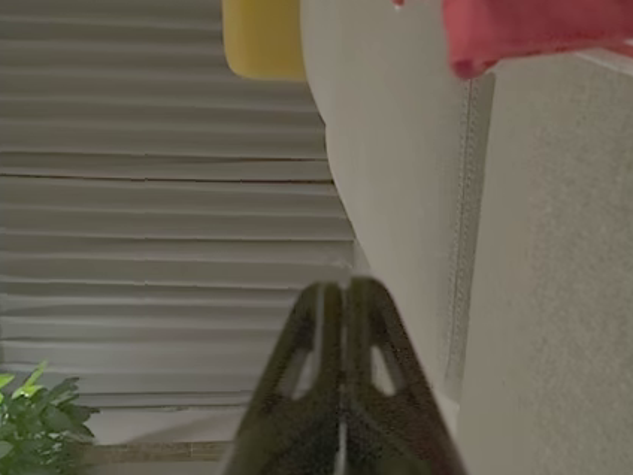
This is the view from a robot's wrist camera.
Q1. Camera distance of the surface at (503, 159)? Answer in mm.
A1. Around 357 mm

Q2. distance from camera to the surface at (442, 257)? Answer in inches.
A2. Around 24.9 in

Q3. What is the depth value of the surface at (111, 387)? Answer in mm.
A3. Around 4227 mm

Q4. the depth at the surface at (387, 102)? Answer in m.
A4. Around 0.754 m

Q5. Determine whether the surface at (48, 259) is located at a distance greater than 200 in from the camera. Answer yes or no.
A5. No

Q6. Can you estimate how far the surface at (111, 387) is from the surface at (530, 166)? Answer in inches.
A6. Around 165.9 in

